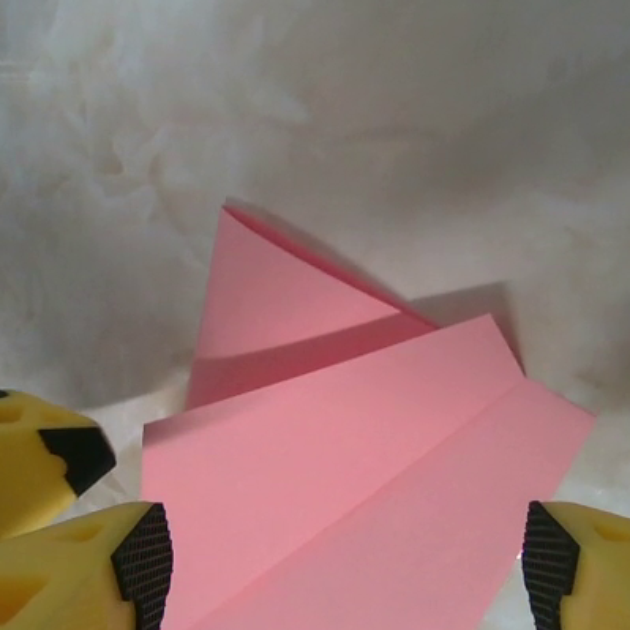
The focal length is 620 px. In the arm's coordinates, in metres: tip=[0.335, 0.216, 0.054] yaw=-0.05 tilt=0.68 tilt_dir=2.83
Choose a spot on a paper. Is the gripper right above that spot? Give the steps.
Paper: at (360, 455)
Going straight down, the gripper lands at: (480, 422)
Error right in the image ≈ -0.029 m
Error up in the image ≈ -0.017 m
Image right, in the arm's axes = (cos(yaw), sin(yaw)) = (cos(-0.05), sin(-0.05)) = (0.999, -0.050)
Image up, in the arm's axes = (-sin(yaw), cos(yaw)) = (0.050, 0.999)
Move = error right × image right + error up × image up = -0.029 × (0.999, -0.050) + (-0.017) × (0.050, 0.999) = (-0.030, -0.016) m
Target = tip + move = (0.335, 0.216) + (-0.030, -0.016) = (0.305, 0.200) m
Distance to move = √((-0.030)² + (-0.016)²) = 0.034 m
Lined up (within 0.02 m)? 0.034 ≥ 0.02, so no
